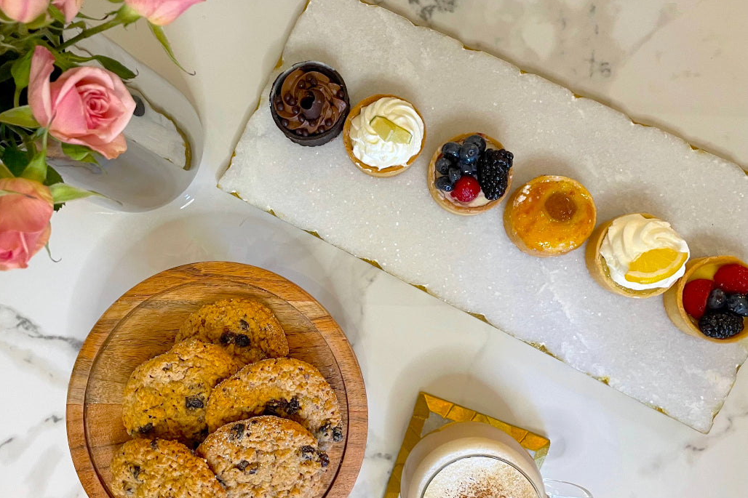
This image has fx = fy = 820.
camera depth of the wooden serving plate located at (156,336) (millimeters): 538
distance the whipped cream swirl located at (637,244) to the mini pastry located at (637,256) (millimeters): 8
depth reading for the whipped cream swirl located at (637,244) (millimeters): 529
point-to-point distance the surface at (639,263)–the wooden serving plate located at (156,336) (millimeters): 317
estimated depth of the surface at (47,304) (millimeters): 586
